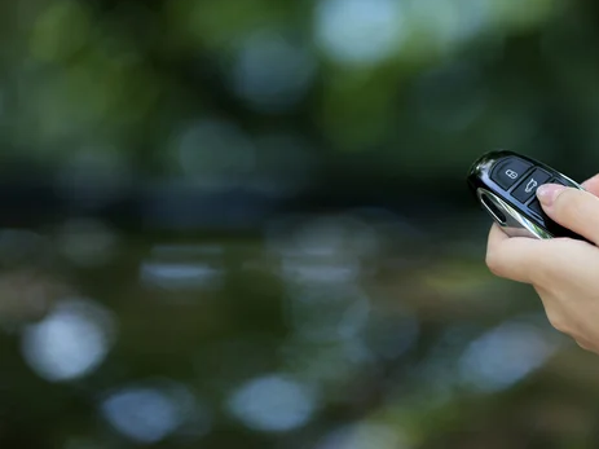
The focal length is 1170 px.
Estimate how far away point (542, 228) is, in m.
0.43
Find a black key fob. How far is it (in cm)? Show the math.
Position in the image: (516, 193)
Endpoints: (479, 158), (581, 238)
Span in pixels = sqrt((581 - 479)^2 + (238 - 158)^2) = 130 px
Actual span ≈ 5.0 cm
Depth = focal length * actual span / span in pixels = 1170 * 5.0 / 130 = 45.0 cm
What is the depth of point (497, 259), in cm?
43.3
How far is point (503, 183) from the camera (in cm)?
45.2
